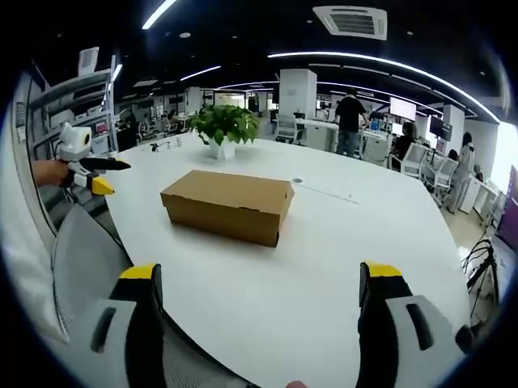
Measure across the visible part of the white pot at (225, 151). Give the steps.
True size ≈ 14.1 cm
Edge pixels: (210, 150), (235, 146)
Size in pixels = √((235 − 210)² + (150 − 146)²) = 25 px
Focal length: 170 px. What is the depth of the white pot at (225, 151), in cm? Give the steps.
Distance = focal length × true size / size in pixels = 170 × 14.1 / 25 = 95.9 cm
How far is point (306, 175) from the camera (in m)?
0.71
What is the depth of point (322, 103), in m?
5.38
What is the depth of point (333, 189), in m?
0.60
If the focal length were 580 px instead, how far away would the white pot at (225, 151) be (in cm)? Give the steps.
Distance = focal length × true size / size in pixels = 580 × 14.1 / 25 = 327.1 cm
